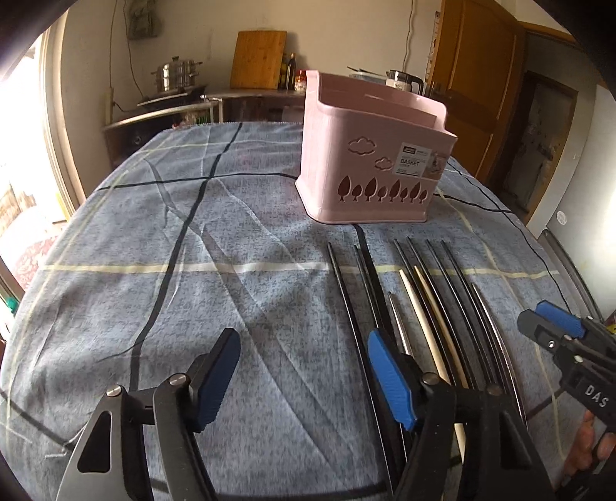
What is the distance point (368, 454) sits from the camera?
95 mm

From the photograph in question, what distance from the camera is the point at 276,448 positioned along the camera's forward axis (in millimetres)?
95

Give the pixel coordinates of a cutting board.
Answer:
(259, 60)

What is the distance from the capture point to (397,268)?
18.9 centimetres

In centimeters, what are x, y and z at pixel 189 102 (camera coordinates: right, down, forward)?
(-58.8, -84.7, 87.0)

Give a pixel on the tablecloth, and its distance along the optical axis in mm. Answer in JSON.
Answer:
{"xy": [193, 270], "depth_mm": 166}

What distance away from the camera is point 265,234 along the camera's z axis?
0.20 meters

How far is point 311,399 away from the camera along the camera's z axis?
0.12m

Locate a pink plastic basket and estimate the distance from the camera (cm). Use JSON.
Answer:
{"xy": [370, 154], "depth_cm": 18.1}

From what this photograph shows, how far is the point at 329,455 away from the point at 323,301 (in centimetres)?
10.0

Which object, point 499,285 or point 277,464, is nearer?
point 277,464

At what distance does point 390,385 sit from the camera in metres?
0.08

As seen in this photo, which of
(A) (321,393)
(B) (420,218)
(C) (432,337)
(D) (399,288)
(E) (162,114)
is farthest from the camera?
(E) (162,114)

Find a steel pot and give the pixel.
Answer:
[177,75]

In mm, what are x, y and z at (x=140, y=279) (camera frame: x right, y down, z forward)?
(-130, 8, 154)

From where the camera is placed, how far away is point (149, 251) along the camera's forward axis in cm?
17.4

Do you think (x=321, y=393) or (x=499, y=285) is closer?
(x=321, y=393)

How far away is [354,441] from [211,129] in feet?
1.84

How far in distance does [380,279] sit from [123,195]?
0.32 metres

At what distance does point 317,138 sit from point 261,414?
21.1 cm

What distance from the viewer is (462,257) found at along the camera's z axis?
0.697 ft
